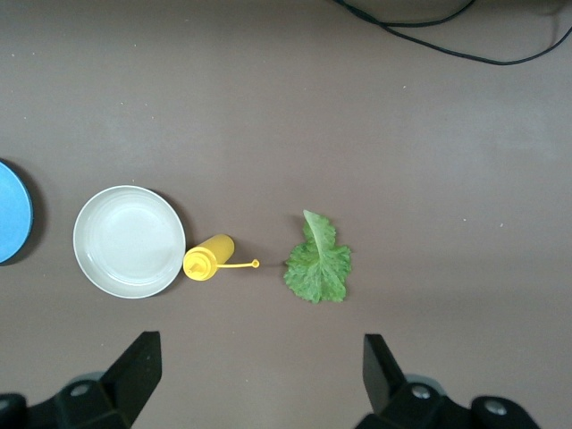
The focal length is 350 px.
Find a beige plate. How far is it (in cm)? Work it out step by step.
Position in the image: (130, 242)
Opposite edges: (72, 241), (185, 241)
Size in pixels = 185 - 72 = 113 px
Actual size ≈ 19.8 cm
Depth = focal length * actual size / size in pixels = 350 * 19.8 / 113 = 61.3 cm
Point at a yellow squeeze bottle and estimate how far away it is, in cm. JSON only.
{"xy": [207, 259], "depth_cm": 46.5}
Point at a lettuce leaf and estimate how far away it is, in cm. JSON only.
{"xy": [319, 263], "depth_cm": 59.3}
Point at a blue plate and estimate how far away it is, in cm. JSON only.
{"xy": [11, 214], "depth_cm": 60.6}
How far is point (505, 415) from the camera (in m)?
0.092
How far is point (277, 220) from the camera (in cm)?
60.9
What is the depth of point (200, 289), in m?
0.624
